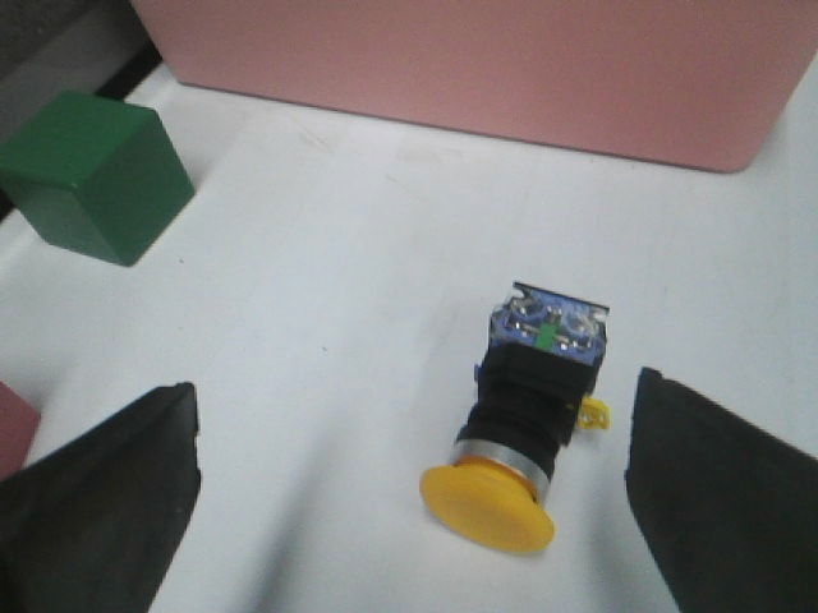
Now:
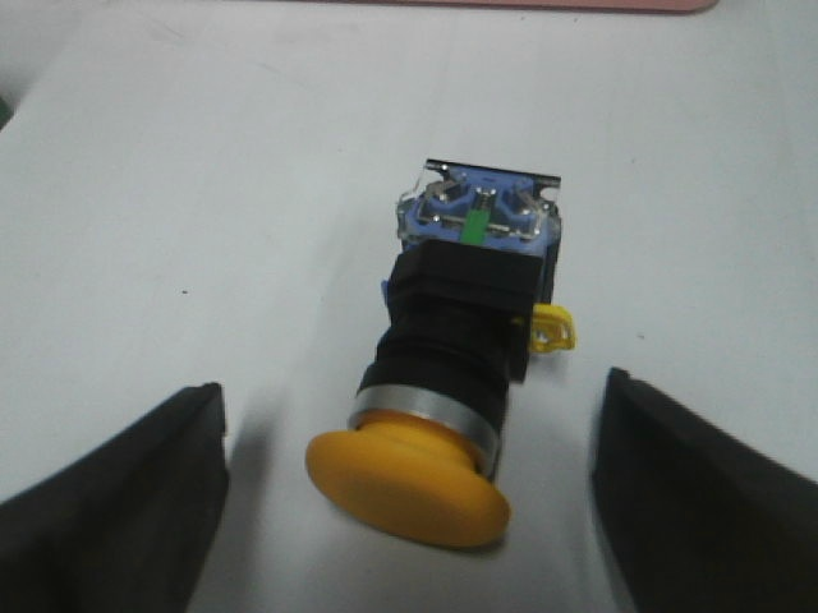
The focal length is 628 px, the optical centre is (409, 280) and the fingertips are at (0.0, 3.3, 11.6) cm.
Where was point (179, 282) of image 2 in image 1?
[320, 340]
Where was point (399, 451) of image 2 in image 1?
[484, 484]
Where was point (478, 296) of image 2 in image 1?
[544, 387]
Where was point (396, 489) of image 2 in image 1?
[479, 508]
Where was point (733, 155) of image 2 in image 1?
[743, 294]
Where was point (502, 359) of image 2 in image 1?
[557, 430]
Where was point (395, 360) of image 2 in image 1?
[484, 423]
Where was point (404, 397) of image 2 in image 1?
[490, 449]
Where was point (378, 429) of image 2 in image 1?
[470, 468]
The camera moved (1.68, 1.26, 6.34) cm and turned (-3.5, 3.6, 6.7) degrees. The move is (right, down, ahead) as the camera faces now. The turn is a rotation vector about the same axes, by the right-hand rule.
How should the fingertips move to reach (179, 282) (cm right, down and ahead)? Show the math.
In image 1: (320, 340)
Lens distortion: small
Corrected for the turn = (320, 340) rotated by (3.5, -3.6, -6.7) degrees = (285, 314)
Disparity in x = 285 - 179 = 106 px
Pixels from centre = 285 - 409 = -124 px
Depth = (focal length * move right - pixels from centre * move ahead) / disparity = (628 * 1.68 - (-124) * 6.34) / 106 = (1055.04 - (-786.16)) / 106 = 1841.2 / 106 = 17.4 cm
Right of the camera = (x - centre x) * depth / focal length = (179 - 409) * 17.4 / 628 = -6.4 cm
Down from the camera = (y - centre y) * depth / focal length = (282 - 280) * 17.4 / 628 = 0.1 cm
From the fingertips = (right, down, depth) - fingertips = (-6.4, 0.1, 17.4) - (0.0, 3.3, 11.6) = (-6.4, -3.2, 5.8) cm
Is that point where the fingertips would close? no
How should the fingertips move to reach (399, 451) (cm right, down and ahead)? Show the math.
In image 1: (484, 484)
Lens distortion: small
Corrected for the turn = (484, 484) rotated by (3.5, -3.6, -6.7) degrees = (464, 434)
Disparity in x = 464 - 399 = 65 px
Pixels from centre = 464 - 409 = 55 px
Depth = (focal length * move right - pixels from centre * move ahead) / disparity = (628 * 1.68 - 55 * 6.34) / 65 = (1055.04 - 348.7) / 65 = 706.34 / 65 = 10.9 cm
Right of the camera = (x - centre x) * depth / focal length = (399 - 409) * 10.9 / 628 = -0.2 cm
Down from the camera = (y - centre y) * depth / focal length = (451 - 280) * 10.9 / 628 = 3.0 cm
From the fingertips = (right, down, depth) - fingertips = (-0.2, 3.0, 10.9) - (0.0, 3.3, 11.6) = (-0.2, -0.3, -0.7) cm
Is that point where the fingertips would close? yes
